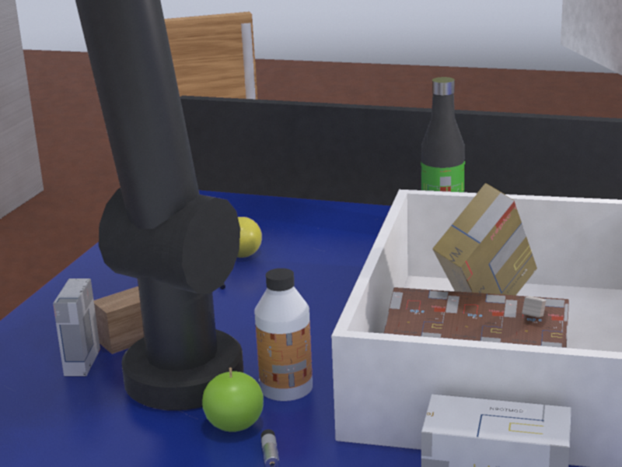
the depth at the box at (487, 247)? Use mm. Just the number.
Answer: 1158
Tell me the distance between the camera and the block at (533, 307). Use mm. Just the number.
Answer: 1126
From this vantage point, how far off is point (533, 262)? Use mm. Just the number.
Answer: 1282
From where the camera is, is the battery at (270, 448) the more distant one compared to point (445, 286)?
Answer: no
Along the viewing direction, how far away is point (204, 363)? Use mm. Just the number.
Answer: 1170
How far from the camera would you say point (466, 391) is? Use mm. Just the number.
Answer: 1029
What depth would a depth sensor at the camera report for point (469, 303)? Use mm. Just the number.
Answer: 1167
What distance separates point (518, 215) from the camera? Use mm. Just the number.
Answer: 1176
